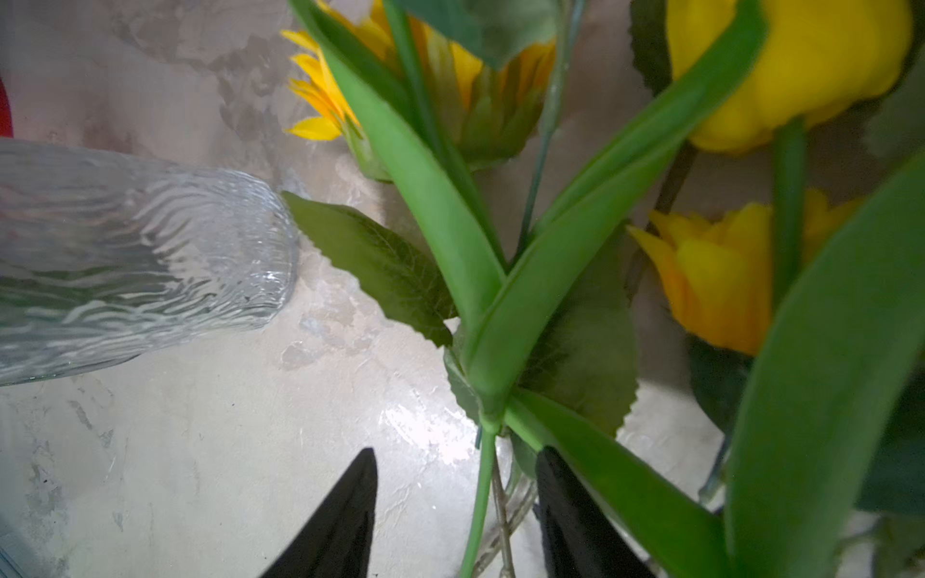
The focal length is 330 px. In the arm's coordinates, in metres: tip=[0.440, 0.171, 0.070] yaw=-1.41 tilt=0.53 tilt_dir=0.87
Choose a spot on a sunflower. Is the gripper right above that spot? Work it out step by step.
Sunflower: at (486, 103)
Spot straight below the gripper: (481, 434)
Offset right in the picture ≈ 0.006 m
Offset up in the picture ≈ 0.096 m
Picture right, in the arm's axes = (cos(yaw), sin(yaw)) = (cos(-1.41), sin(-1.41)) = (0.160, -0.987)
Picture up, in the arm's axes = (-sin(yaw), cos(yaw)) = (0.987, 0.160)
Move = offset right · picture right + offset up · picture up = 0.006 · (0.160, -0.987) + 0.096 · (0.987, 0.160) = (0.096, 0.009) m
Target = tip + move = (0.440, 0.171) + (0.096, 0.009) = (0.536, 0.180) m
Distance to move = √(0.096² + 0.009²) = 0.096 m
Lined up (within 0.02 m)? 0.096 ≥ 0.02, so no
